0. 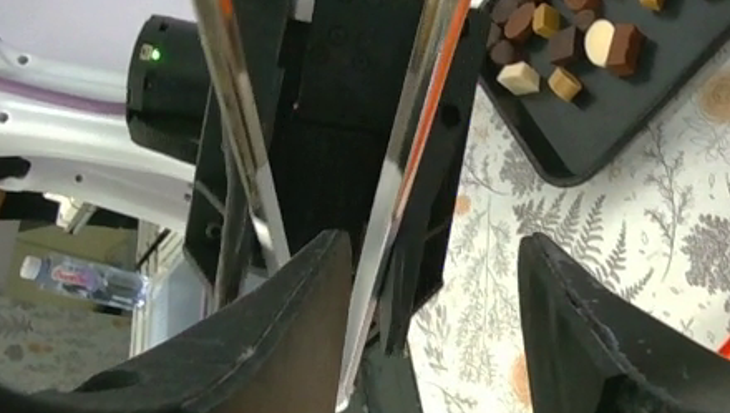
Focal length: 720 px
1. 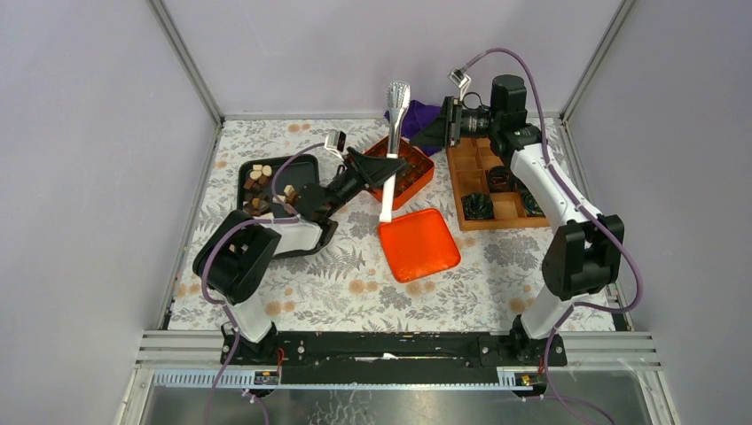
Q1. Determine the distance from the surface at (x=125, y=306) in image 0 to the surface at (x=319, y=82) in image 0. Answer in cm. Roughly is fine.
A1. Estimated: 104 cm.

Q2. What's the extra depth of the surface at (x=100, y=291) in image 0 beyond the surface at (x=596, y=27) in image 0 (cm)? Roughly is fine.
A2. 63 cm.

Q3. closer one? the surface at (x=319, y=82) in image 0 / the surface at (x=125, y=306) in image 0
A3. That would be the surface at (x=319, y=82) in image 0.

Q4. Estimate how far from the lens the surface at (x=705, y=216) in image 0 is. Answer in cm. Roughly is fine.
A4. Its depth is about 44 cm.

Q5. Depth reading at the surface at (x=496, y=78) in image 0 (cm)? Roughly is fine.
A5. The depth is 63 cm.

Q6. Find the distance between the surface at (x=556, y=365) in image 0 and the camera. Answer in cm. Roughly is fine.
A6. Somewhere near 10 cm.

